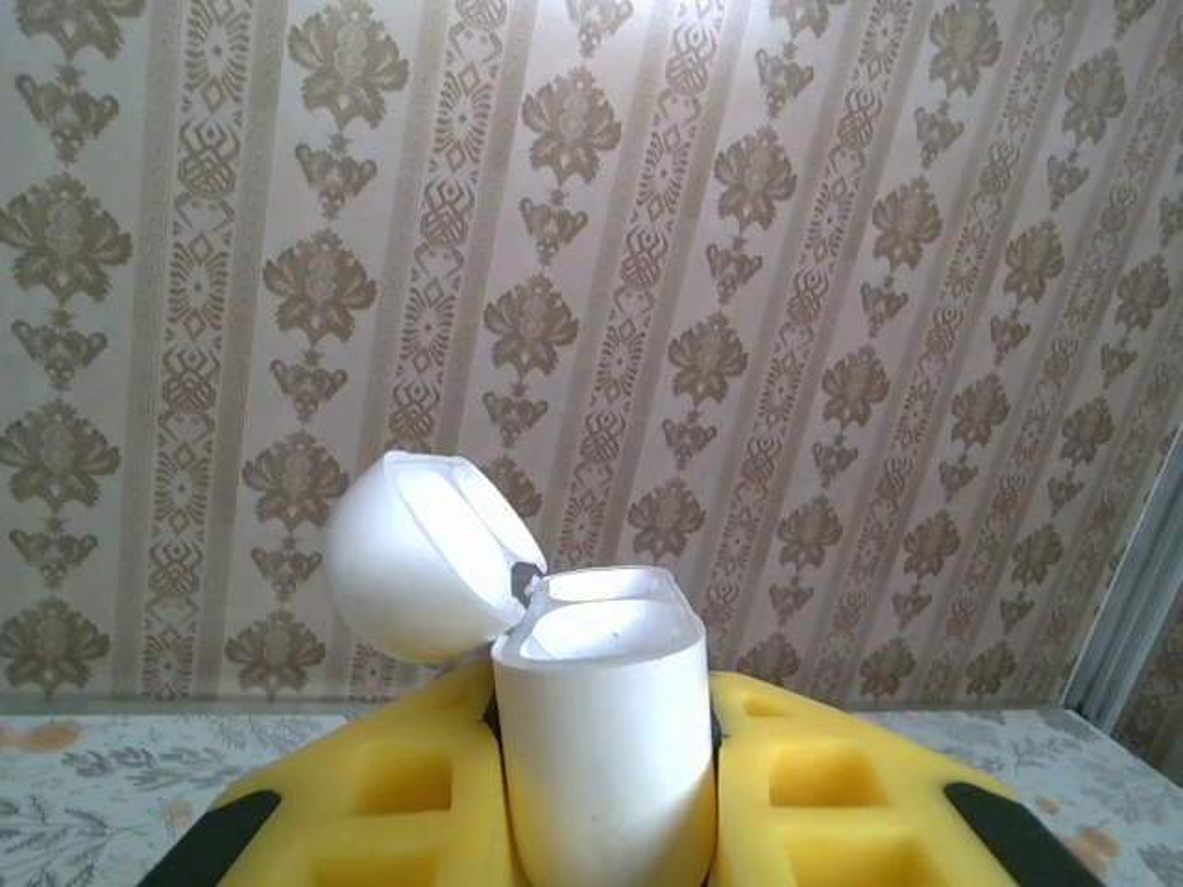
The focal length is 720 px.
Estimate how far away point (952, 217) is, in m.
0.58
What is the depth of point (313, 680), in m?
0.54
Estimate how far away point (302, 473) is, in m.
0.50
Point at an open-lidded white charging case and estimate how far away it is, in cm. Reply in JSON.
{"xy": [453, 599], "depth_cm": 7.1}
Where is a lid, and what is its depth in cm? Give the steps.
Pixel: (426, 546)
Opposite edges: (360, 476), (487, 640)
Size in the image = √((487 - 360)² + (640 - 476)²) = 207 px
True size ≈ 2.1 cm
Distance from the camera = focal length · true size / size in the image = 720 · 2.1 / 207 = 7.3 cm
